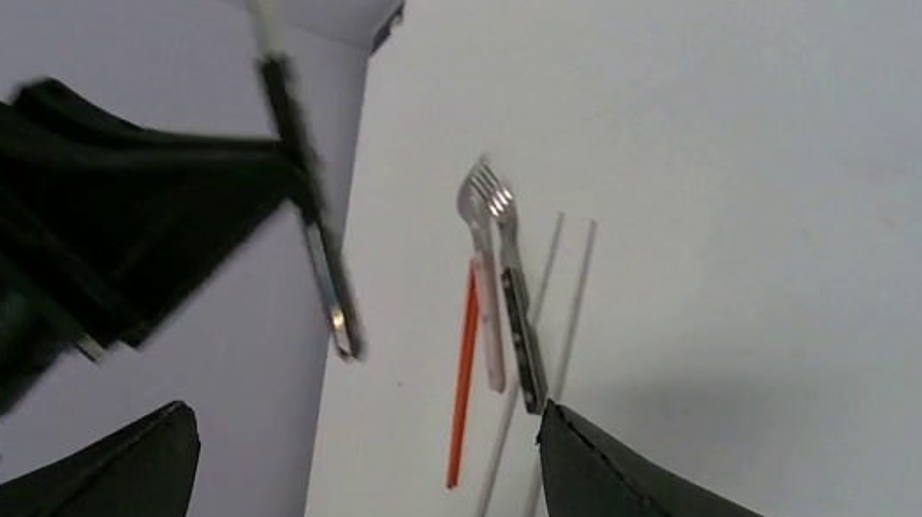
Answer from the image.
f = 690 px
The lateral correction needed for the white chopstick @ (535, 305) is to the right.
For the fingertips to be even with the white chopstick @ (535, 305), the arm must advance 0.243 m.
